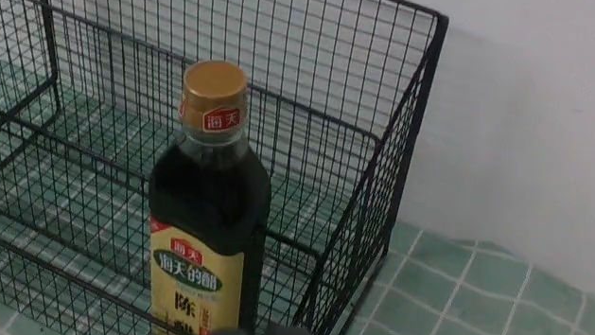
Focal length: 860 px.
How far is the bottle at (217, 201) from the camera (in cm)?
50.8
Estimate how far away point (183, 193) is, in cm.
49.0
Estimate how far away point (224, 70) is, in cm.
45.2
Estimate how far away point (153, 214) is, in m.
0.520
